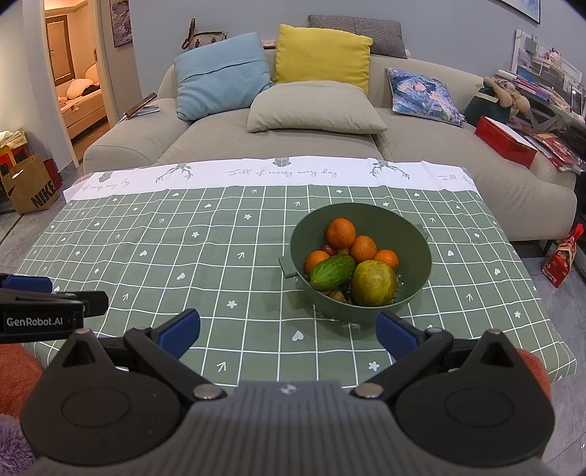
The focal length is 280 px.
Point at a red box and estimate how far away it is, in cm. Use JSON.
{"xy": [507, 147], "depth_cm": 76.1}
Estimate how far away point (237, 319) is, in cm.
37.0
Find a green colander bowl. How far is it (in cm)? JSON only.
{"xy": [391, 232], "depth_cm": 41.3}
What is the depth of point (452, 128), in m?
0.925
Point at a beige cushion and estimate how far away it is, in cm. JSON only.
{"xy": [332, 106], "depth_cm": 80.5}
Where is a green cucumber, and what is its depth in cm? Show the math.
Location: (332, 271)
Opposite edges: (325, 259), (339, 284)
Apparent span = sqrt((339 - 325)^2 + (284 - 259)^2) = 29 px
Actual span: about 3.3 cm
Distance = focal length * actual span / apparent span = 280 * 3.3 / 29 = 31.9 cm
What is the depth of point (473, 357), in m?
0.063
